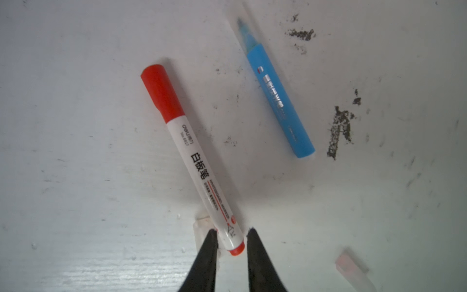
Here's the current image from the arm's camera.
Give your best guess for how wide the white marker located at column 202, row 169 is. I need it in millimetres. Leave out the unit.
15
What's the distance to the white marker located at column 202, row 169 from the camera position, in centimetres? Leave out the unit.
12.3
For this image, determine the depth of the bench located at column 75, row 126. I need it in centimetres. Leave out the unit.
11.7
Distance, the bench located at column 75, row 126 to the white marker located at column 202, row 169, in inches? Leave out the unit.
3.7
